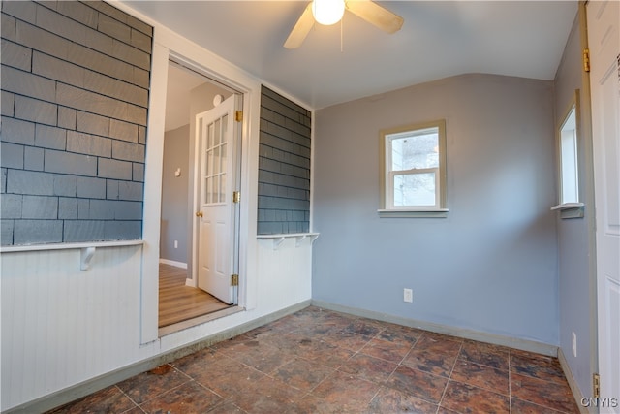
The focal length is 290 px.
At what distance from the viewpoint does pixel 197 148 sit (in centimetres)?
359

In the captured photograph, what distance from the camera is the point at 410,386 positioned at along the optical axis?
5.88 ft

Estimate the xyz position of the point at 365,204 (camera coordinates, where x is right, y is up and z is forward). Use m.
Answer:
(0.60, 0.03, 3.10)

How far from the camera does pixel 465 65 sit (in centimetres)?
241

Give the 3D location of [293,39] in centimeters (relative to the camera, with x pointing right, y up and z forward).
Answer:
(-10, 103, 176)

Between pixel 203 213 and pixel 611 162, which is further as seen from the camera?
pixel 203 213

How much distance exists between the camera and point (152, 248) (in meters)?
1.94

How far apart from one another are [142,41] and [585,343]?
10.4ft

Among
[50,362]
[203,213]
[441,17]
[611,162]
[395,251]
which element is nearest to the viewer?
[611,162]

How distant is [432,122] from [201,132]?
2.67 metres

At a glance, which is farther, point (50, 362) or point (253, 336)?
point (253, 336)

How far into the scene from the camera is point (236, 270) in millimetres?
2734

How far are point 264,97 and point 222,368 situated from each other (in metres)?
2.39

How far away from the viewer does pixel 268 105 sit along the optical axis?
9.55 feet

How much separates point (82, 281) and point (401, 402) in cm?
194

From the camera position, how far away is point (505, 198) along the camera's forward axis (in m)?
2.39

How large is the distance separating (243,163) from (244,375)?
175 centimetres

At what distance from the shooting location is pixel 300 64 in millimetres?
2496

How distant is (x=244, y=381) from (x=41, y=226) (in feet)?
4.73

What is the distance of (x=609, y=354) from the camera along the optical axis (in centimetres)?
118

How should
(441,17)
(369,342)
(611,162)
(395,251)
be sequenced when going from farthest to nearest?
(395,251), (369,342), (441,17), (611,162)

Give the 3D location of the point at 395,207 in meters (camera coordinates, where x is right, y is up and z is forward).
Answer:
(0.88, -0.01, 2.96)
